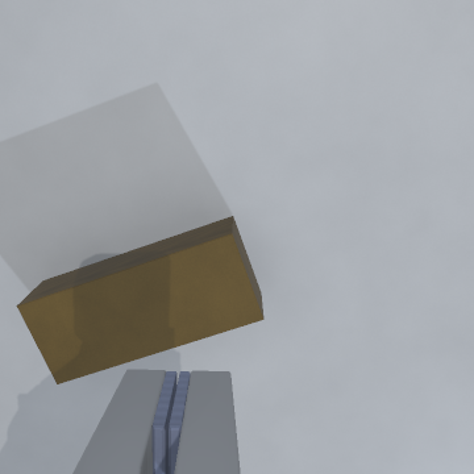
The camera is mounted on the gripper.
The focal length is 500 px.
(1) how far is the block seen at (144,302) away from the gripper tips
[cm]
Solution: Approximately 14.5 centimetres.
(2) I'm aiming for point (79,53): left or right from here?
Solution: Left.
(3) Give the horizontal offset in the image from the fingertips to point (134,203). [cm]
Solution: Left 4.1 centimetres.
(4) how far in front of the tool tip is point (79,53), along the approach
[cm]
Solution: Approximately 16.8 centimetres.
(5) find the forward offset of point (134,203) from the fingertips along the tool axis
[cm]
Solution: Approximately 17.2 centimetres.
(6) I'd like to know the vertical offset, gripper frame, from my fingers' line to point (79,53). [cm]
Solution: Up 9.1 centimetres.
